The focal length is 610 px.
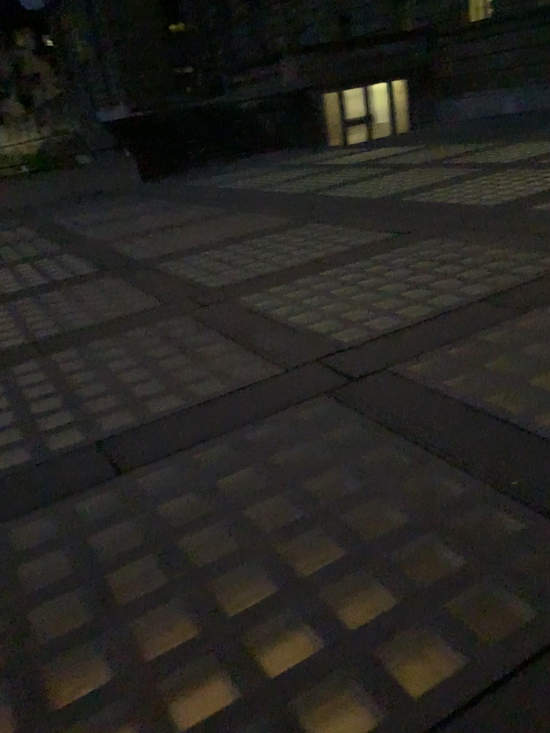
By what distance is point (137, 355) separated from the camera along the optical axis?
4.09 m

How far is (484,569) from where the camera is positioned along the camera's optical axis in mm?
1894

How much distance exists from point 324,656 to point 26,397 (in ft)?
8.58

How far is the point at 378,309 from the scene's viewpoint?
426 cm

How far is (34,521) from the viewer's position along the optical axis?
2.49 metres

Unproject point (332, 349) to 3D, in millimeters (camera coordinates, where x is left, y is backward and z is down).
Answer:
(-355, -3697, -56)

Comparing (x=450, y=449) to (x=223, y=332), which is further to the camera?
(x=223, y=332)

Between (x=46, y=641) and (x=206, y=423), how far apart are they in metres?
1.35

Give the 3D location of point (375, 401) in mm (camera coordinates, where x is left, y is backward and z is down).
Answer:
(-506, -3041, 211)

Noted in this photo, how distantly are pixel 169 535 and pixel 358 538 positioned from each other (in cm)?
70

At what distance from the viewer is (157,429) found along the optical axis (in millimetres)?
3080

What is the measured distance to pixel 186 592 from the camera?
2008 mm

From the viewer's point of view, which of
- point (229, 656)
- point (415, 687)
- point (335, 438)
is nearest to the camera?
point (415, 687)

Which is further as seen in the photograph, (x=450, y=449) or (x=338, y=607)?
(x=450, y=449)

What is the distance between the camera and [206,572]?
6.82 ft

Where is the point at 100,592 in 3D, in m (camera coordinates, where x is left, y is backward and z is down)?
(0.58, -2.06, 0.79)

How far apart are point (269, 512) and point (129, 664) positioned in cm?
75

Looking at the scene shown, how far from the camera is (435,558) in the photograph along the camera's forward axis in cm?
199

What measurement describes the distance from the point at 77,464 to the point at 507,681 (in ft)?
6.68

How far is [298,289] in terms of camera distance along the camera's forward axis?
4922 mm

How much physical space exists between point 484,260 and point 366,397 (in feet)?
7.76

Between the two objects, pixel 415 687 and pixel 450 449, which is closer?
pixel 415 687

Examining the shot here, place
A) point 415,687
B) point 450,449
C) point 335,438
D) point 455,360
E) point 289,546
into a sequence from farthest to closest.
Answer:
1. point 455,360
2. point 335,438
3. point 450,449
4. point 289,546
5. point 415,687
